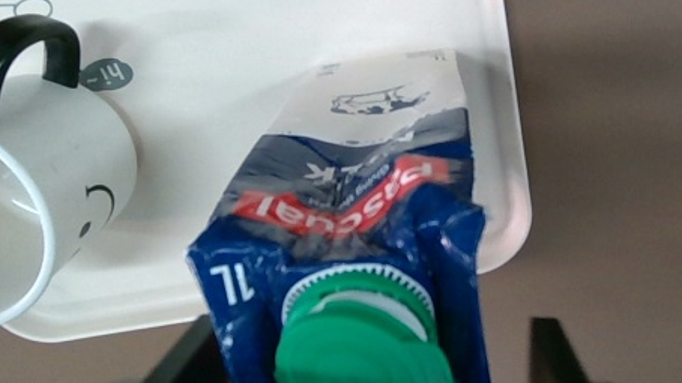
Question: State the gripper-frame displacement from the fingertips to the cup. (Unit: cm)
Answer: 14.1 cm left, 4.1 cm up, 7.1 cm forward

